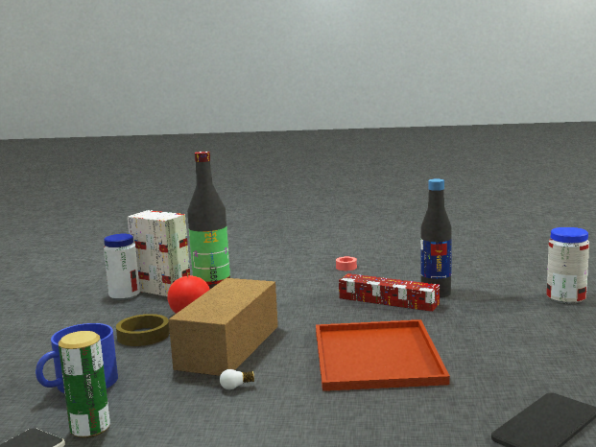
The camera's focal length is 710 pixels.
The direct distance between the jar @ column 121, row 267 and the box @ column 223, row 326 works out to 0.45 m.
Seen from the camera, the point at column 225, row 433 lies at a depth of 0.94 m.
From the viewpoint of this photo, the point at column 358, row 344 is 1.20 m away.
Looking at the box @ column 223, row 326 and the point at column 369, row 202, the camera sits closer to the box @ column 223, row 326.
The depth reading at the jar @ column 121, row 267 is 1.46 m.
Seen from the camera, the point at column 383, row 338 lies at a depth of 1.22 m.
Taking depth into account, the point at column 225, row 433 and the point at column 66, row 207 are 1.67 m apart.
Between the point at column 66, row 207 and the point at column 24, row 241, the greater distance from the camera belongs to the point at column 66, row 207.
